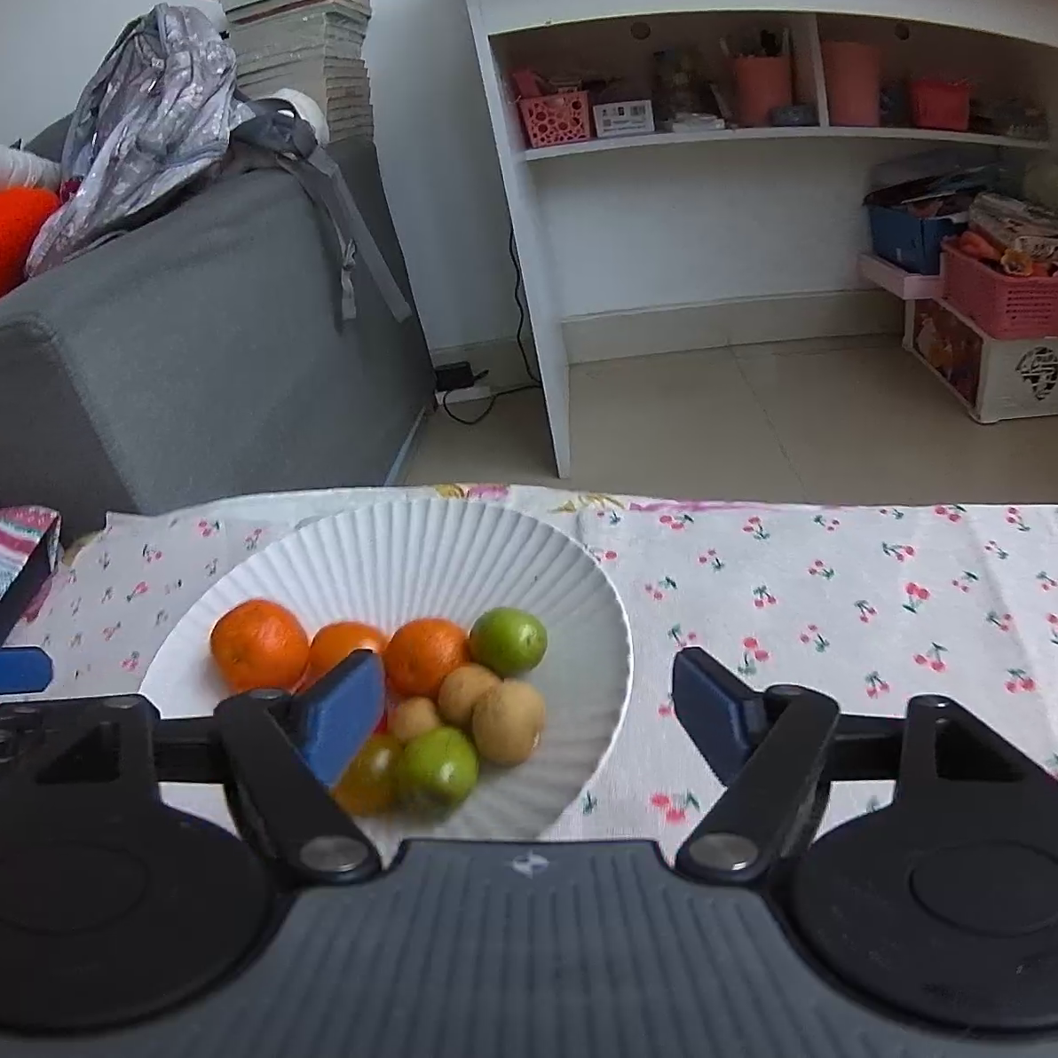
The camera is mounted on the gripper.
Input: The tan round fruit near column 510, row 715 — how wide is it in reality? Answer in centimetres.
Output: 2.3 centimetres
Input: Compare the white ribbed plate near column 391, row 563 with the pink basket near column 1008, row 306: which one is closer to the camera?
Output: the white ribbed plate
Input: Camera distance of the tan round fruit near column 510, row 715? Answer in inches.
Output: 8.2 inches
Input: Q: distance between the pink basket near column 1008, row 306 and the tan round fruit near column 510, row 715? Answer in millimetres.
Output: 963 millimetres
